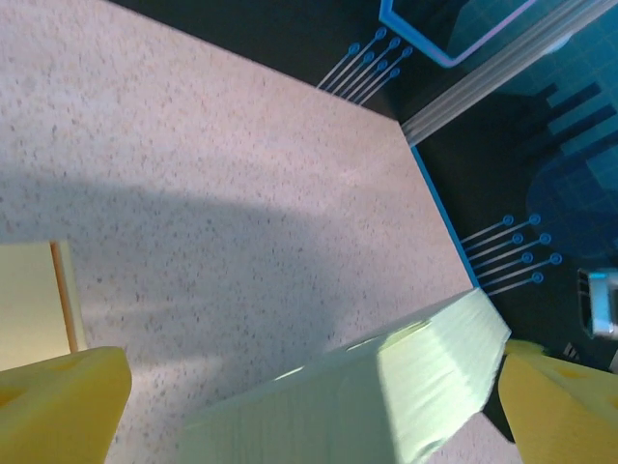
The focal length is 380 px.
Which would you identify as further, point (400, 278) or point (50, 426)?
point (400, 278)

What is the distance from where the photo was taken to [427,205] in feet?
2.26

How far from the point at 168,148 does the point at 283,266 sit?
15.9 cm

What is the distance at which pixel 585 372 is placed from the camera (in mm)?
77

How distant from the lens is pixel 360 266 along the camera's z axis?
471 millimetres

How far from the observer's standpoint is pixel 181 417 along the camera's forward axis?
0.26 m

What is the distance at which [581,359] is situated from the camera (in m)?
0.25

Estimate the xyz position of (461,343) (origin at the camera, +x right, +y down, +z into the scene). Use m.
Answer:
(0.064, 0.047, 0.157)

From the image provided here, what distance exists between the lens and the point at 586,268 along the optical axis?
0.59 m

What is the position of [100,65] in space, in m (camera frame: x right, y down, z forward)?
(-0.193, -0.154, 0.345)

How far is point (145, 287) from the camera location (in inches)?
11.05

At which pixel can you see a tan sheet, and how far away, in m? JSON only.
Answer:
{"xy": [35, 295], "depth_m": 0.197}

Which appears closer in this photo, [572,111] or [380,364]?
[380,364]

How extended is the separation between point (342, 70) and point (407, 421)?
57.3cm

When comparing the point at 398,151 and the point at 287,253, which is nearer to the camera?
the point at 287,253

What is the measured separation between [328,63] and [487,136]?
0.35m

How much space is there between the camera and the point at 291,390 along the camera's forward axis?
4.93 inches

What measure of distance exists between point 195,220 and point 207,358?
0.12 metres
